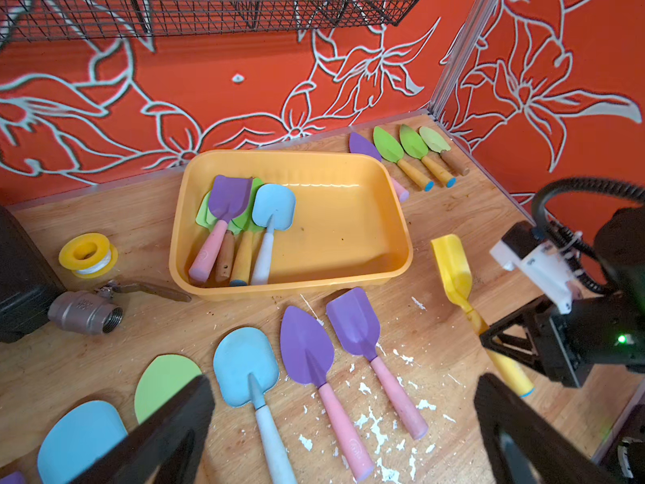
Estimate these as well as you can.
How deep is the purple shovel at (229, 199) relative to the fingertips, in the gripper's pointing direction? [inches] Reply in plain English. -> 15.1 inches from the fingertips.
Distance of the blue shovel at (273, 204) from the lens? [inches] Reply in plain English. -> Maybe 19.5 inches.
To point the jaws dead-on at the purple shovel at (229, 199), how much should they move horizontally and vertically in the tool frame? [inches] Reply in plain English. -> You'd move 7.7 inches left and 2.9 inches down.
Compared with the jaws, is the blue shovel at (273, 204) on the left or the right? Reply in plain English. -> I'd say left.
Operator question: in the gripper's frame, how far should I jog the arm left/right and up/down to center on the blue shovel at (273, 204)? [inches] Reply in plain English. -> The gripper should go 5.0 inches left and 3.6 inches down.
